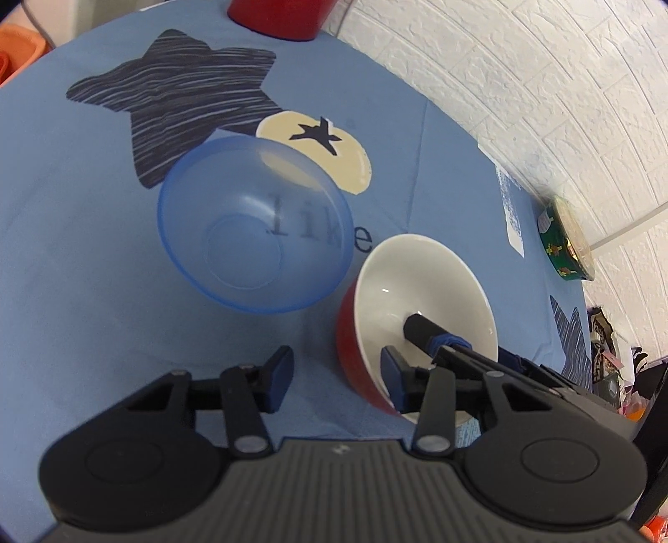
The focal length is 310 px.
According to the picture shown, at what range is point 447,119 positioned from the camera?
0.428 metres

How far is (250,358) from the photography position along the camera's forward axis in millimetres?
159

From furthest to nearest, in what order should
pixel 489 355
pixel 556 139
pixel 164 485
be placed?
pixel 556 139
pixel 489 355
pixel 164 485

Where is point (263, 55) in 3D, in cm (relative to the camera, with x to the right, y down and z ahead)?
(-9.0, -24.6, 27.1)

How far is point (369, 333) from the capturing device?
0.192 metres

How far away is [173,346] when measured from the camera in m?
0.140

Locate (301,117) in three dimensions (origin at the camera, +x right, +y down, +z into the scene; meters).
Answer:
(-0.039, -0.146, 0.254)

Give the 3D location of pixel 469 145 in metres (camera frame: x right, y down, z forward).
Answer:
(0.196, -0.208, 0.430)

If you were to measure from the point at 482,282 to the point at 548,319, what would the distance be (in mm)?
160

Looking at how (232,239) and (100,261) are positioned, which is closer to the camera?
(100,261)

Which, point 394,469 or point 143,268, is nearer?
point 394,469

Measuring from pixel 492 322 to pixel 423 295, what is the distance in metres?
0.049

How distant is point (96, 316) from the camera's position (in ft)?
0.399

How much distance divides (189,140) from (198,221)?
0.229 ft

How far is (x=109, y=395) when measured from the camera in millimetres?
112

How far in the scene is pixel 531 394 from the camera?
0.077 metres

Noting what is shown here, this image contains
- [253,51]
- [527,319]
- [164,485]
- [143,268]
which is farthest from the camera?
[527,319]

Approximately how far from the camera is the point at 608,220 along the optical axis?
0.467 meters

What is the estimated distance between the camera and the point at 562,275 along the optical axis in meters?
0.437

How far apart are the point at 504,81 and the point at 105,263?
528 mm

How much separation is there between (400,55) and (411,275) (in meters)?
0.390

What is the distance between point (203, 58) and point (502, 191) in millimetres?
438

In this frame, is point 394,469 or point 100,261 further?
point 100,261
